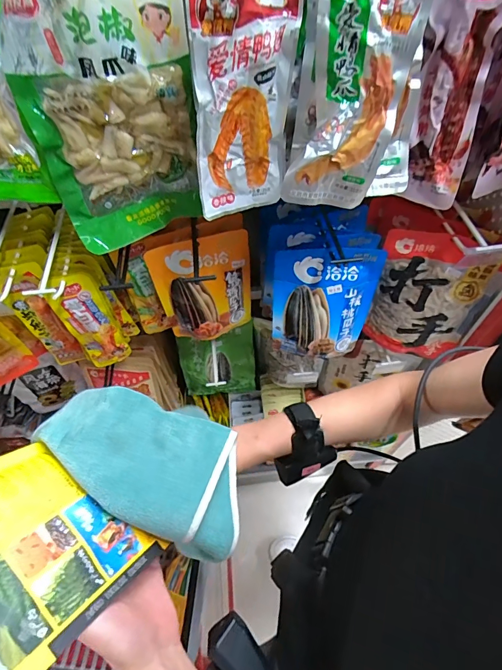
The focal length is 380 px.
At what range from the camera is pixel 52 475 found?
1.014 feet

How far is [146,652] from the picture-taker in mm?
265

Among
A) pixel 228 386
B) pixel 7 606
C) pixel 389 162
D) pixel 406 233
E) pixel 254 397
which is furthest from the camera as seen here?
pixel 254 397

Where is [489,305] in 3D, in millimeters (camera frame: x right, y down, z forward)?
(366, -46, 577)

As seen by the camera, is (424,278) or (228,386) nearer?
(424,278)

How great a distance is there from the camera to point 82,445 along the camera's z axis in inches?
12.45

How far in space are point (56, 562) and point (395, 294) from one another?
0.583 meters

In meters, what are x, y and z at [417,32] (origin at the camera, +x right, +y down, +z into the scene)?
(0.135, -0.245, 0.304)

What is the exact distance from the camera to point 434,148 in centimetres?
41.4

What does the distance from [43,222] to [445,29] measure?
0.586 metres

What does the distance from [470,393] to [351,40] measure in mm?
299

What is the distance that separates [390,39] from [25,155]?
1.267 ft

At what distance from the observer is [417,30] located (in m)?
0.303

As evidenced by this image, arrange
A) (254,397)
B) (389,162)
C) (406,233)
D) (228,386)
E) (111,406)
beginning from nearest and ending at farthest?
(111,406) < (389,162) < (406,233) < (228,386) < (254,397)

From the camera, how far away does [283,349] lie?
0.657 meters

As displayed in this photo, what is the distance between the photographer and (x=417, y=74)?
34.0 centimetres

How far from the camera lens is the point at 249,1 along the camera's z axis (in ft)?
0.951

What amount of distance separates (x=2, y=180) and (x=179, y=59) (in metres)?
0.253

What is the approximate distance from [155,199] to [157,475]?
33.4 centimetres

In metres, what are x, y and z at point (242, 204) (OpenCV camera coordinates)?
(-0.010, -0.143, 0.410)

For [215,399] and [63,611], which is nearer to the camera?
[63,611]

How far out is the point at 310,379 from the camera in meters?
0.728

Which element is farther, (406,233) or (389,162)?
(406,233)
